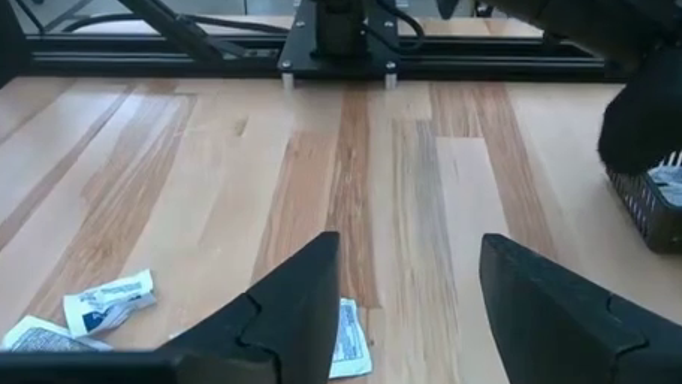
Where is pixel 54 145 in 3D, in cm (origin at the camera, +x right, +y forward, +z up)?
(-25.5, 44.2, 4.2)

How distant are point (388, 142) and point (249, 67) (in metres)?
0.191

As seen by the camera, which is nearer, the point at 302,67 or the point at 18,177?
the point at 18,177

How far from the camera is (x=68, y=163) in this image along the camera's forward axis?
422 millimetres

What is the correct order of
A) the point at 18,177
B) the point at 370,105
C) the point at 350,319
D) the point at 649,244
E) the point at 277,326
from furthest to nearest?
the point at 370,105
the point at 18,177
the point at 649,244
the point at 350,319
the point at 277,326

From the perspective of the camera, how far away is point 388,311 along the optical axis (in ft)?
0.973

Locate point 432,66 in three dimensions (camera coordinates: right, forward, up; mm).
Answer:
(99, 507, 134)

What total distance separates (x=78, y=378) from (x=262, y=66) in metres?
0.512

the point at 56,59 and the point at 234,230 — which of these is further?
the point at 56,59

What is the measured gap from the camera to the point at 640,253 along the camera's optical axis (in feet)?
1.056

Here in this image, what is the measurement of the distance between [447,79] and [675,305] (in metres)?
0.309

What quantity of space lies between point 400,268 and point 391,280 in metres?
0.012

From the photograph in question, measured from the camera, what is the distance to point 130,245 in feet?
1.135

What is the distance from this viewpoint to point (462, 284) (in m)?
0.309

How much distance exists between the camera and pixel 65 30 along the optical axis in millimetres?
586

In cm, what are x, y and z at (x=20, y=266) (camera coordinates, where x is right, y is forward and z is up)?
(-21.4, 33.4, -5.0)

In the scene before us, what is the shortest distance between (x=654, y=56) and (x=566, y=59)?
29.9 centimetres

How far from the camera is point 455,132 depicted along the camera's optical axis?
0.440 m

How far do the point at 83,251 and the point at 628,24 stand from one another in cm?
36.7

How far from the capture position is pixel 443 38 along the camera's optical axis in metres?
0.545

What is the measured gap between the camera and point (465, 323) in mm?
288

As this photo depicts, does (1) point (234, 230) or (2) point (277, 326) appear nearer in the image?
(2) point (277, 326)

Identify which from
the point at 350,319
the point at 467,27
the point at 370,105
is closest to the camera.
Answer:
the point at 350,319
